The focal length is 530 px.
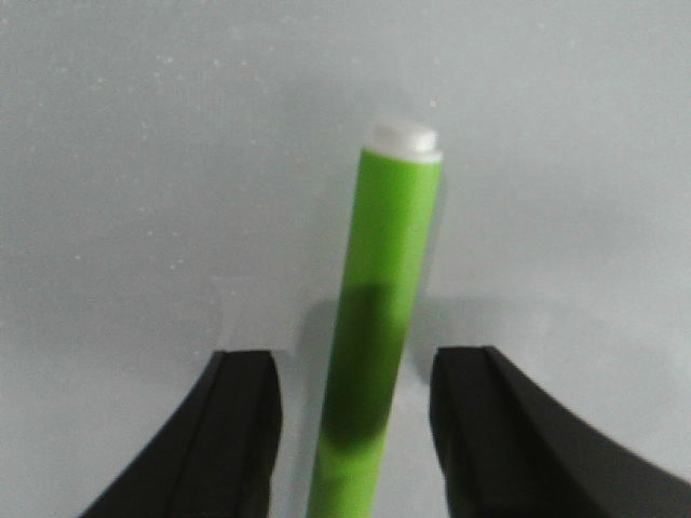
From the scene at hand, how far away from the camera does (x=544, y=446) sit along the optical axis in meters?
0.078

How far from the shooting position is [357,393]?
11.0 cm

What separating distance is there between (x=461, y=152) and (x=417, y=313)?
3.7 centimetres

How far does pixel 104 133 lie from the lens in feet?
0.344

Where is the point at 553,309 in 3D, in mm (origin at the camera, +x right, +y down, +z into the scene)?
(47, 14, 120)

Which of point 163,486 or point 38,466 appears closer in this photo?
point 163,486

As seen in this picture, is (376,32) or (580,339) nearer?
(376,32)

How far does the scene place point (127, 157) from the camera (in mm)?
106

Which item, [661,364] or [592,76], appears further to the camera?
[661,364]

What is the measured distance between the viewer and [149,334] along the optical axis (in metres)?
0.119

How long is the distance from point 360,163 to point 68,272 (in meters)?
0.067

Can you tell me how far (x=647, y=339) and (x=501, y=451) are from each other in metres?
0.061

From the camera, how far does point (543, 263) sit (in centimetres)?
11.6

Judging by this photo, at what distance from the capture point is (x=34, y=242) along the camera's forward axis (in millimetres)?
111

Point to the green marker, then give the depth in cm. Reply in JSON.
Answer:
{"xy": [373, 357], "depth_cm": 10.7}

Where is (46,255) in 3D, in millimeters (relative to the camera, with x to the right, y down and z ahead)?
(-62, 2, 112)

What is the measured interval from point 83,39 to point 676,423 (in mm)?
156

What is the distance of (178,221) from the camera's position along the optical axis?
11.1 centimetres
